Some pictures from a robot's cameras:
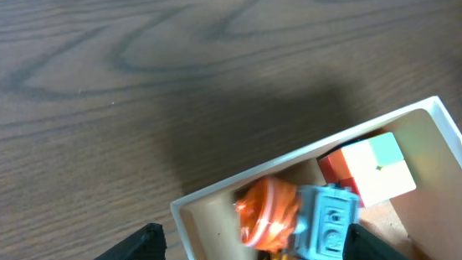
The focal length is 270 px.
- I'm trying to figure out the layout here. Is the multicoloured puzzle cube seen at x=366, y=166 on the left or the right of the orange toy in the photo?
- Right.
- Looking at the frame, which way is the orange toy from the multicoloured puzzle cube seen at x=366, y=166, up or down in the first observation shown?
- Down.
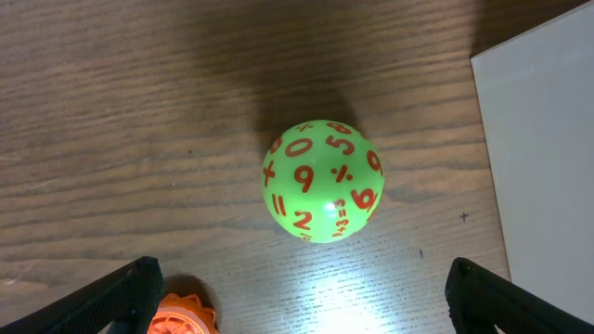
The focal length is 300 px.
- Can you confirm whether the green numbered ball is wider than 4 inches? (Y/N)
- N.
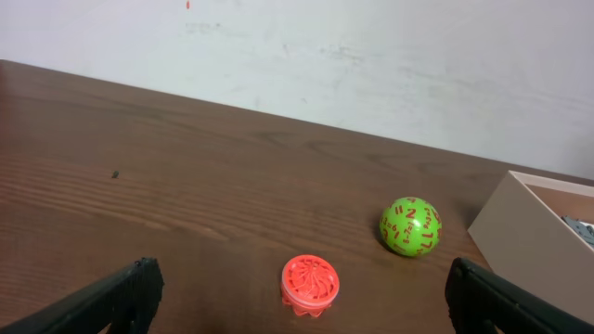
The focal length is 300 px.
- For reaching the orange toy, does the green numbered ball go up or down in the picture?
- Down.
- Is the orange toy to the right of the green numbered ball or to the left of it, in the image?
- Left.
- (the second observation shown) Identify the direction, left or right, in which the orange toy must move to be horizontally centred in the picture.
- Right.
